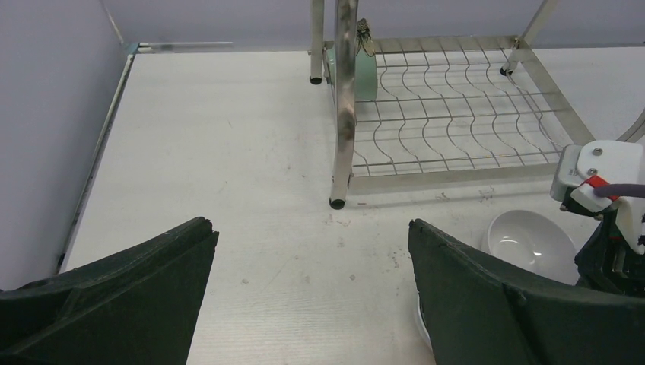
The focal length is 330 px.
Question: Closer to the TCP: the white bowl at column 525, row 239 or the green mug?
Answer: green mug

